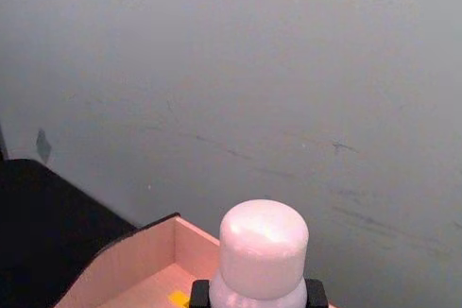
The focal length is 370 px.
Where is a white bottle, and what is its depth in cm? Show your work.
Position in the image: (257, 295)
Opposite edges: (210, 287), (305, 288)
Size in pixels = √((305 - 210)² + (288 - 287)²) = 95 px
Actual size ≈ 3.8 cm
Depth = focal length × actual size / size in pixels = 370 × 3.8 / 95 = 14.8 cm
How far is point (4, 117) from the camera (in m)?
0.842
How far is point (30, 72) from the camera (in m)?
0.681
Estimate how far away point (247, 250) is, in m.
0.131
